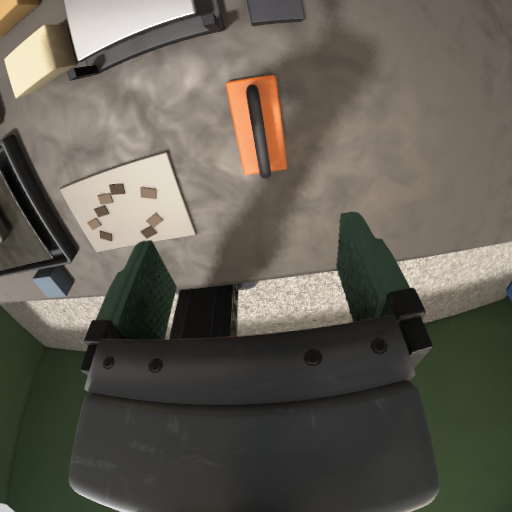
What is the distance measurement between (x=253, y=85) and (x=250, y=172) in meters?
0.122

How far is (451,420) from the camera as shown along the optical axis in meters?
1.334

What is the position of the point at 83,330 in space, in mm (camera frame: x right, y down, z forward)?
(-1748, 755, 2074)

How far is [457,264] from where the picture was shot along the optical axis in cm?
152.5

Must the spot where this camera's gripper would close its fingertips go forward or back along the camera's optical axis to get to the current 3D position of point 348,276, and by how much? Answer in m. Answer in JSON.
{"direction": "back", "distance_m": 0.017}

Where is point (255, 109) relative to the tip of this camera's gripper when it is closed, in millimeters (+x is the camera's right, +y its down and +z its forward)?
(4, -148, 97)

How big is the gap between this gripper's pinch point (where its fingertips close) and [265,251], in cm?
31.6

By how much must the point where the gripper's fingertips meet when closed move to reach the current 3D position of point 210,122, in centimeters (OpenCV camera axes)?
(-5.5, -17.3, 16.3)

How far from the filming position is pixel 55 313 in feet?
6.220

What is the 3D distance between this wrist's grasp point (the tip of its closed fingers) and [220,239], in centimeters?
30.2

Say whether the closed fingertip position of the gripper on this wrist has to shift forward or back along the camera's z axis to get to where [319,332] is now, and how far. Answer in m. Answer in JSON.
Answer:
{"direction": "back", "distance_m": 0.067}

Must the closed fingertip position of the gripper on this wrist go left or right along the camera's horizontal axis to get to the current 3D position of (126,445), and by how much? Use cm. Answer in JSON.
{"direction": "left", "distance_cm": 2.8}

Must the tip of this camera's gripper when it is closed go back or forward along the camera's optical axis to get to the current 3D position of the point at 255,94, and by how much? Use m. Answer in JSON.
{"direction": "forward", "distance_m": 0.089}

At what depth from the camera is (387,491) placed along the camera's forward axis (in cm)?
3.0

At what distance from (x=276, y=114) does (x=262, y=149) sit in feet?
0.207

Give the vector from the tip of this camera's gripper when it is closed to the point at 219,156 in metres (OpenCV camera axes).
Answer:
(-0.046, -0.136, 0.196)

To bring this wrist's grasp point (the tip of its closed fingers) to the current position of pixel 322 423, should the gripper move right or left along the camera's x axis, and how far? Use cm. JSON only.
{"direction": "right", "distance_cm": 1.9}

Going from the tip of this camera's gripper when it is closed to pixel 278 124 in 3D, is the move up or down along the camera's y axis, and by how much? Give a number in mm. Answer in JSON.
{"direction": "up", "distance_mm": 163}

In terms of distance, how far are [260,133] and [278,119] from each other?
57mm

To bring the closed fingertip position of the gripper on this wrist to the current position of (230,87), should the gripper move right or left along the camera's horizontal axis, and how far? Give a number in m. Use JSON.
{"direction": "left", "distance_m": 0.026}
